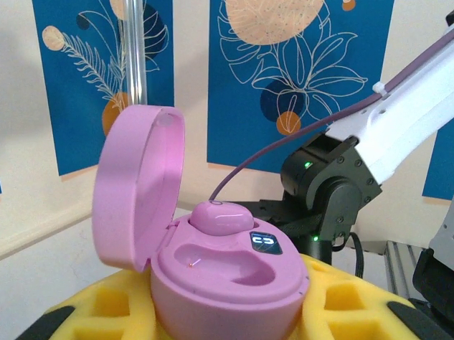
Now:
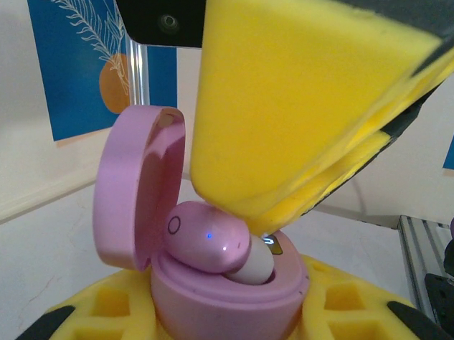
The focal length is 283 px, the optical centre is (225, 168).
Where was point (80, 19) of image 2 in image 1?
[86, 64]
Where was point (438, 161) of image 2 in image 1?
[418, 189]
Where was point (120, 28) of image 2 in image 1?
[122, 69]
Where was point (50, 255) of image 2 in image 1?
[54, 286]
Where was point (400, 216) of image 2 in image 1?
[387, 242]
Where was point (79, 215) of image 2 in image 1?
[82, 246]
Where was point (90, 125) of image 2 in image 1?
[92, 159]
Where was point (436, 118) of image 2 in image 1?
[412, 150]
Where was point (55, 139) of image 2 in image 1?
[60, 174]
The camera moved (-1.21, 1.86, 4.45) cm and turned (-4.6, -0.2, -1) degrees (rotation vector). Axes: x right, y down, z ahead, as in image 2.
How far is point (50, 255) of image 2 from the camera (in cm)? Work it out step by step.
Match in image 1: (54, 286)
Lens distortion: small
Without the rotation = (54, 286) rotated by (4.6, 0.2, 1) degrees = (58, 257)
Shift in x = 58 - 50 = 8 px, too small to triangulate
Depth ≈ 46.5 cm
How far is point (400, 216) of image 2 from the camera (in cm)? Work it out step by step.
Match in image 1: (387, 242)
Lens distortion: small
Without the rotation = (387, 242) rotated by (4.6, 0.2, 1) degrees = (384, 221)
Shift in x = 384 - 400 = -16 px
Pixels from centre = 384 - 225 = 159 px
Depth = (focal length * move right - pixels from centre * move ahead) / shift = (283 * (-1.21) - 159 * 4.45) / (-16) = (-342.43 - 707.55) / (-16) = -1049.98 / (-16) = 65.6 cm
